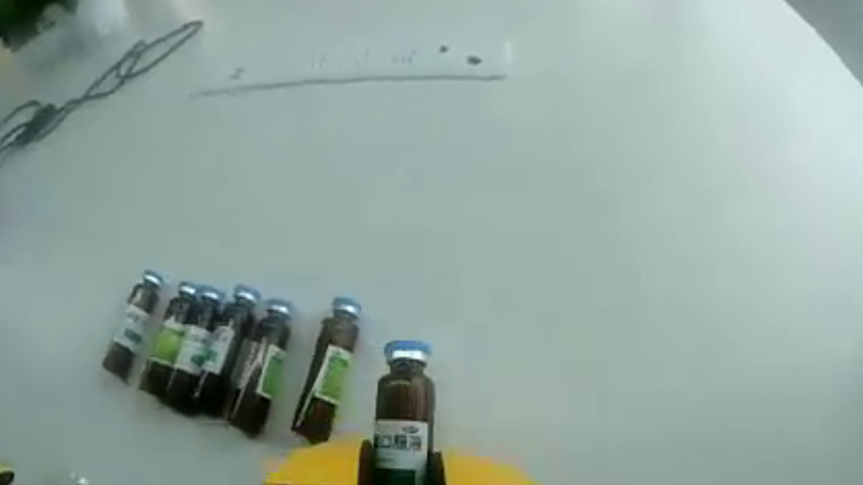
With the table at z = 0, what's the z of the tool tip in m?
0.055 m
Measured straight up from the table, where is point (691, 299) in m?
0.000 m
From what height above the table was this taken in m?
0.191 m
